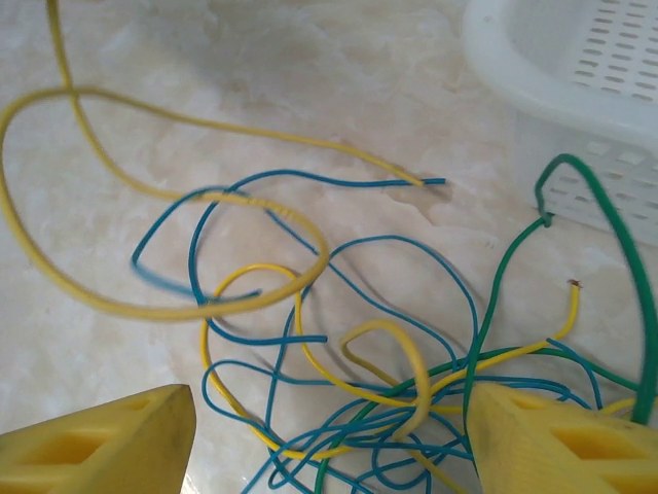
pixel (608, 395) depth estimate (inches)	7
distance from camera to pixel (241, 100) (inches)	11
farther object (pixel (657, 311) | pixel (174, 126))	pixel (174, 126)
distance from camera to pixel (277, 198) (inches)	9
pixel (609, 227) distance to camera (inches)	8
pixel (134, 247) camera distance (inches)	9
